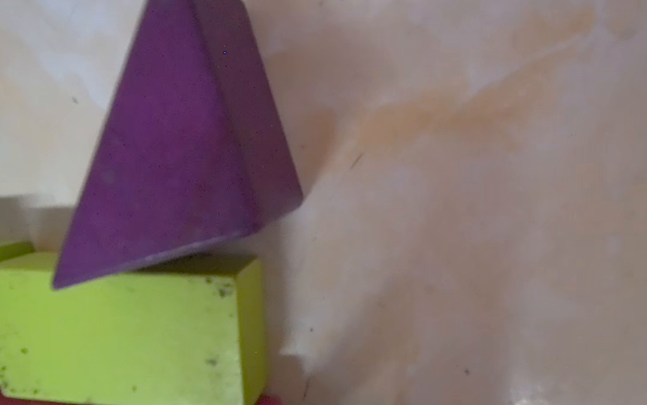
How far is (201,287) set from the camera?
80 mm

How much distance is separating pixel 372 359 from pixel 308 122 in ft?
0.172

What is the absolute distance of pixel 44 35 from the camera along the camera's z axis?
0.319ft

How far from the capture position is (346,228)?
0.089 metres

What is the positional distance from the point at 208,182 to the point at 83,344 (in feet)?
0.176

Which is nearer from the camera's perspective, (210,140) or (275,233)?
(210,140)

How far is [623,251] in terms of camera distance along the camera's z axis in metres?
0.080

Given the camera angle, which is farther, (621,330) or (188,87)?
(621,330)

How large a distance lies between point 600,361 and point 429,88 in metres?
0.065

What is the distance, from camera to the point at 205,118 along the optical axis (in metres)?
0.061

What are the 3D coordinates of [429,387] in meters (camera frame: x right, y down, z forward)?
(0.024, 0.040, 0.090)

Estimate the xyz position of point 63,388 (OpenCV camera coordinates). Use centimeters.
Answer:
(-5.9, 3.9, 8.9)

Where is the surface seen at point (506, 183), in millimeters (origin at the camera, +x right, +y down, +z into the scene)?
(38, -3, 83)

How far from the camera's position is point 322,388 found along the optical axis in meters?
0.095

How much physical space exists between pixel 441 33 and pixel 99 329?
9.2 centimetres

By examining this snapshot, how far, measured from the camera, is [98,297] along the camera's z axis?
0.085m

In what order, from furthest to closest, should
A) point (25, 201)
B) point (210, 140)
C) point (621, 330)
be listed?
point (25, 201)
point (621, 330)
point (210, 140)

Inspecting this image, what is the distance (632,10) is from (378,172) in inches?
2.13

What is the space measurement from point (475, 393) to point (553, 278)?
3.0cm

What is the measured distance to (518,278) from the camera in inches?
3.32

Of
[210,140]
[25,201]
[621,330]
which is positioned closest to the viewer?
[210,140]

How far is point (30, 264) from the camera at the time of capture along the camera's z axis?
0.298 feet
